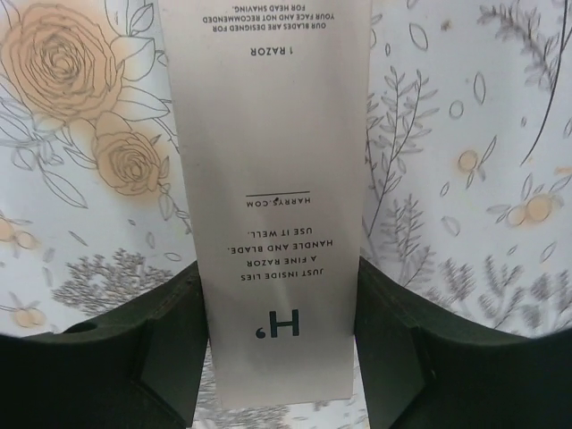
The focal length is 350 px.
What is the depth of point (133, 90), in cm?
13.2
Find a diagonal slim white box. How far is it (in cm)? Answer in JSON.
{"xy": [269, 76], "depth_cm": 9.5}
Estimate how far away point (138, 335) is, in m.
0.07
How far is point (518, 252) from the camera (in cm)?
16.3
